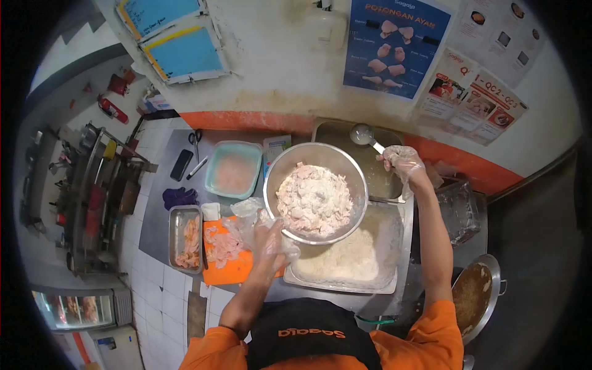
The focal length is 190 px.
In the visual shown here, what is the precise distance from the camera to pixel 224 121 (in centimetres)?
71.2

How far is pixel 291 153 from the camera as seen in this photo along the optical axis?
1.983 feet

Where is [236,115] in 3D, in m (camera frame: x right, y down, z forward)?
(-0.258, -0.278, 0.678)

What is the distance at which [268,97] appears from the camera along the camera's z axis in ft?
1.83

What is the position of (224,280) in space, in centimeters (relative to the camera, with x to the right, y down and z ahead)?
(-29.5, 35.9, 61.0)

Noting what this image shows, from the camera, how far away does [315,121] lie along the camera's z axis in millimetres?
650

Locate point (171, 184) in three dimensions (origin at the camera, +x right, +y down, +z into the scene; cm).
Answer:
(-59.7, -0.5, 71.4)

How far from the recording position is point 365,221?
2.096 ft

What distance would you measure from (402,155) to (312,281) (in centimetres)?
40.5

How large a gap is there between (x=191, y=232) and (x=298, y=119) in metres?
0.59

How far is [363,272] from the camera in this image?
0.57 m

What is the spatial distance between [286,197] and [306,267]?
269 mm

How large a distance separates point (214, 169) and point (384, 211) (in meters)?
0.62

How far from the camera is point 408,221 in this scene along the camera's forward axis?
651mm

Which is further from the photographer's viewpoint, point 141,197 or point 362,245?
point 141,197

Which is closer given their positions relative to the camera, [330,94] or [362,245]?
[330,94]

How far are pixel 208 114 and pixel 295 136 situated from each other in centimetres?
38.8

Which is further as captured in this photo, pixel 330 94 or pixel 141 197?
pixel 141 197

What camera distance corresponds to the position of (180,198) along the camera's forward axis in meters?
0.67

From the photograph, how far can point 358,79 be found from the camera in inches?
16.97

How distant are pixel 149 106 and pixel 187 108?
6.780ft
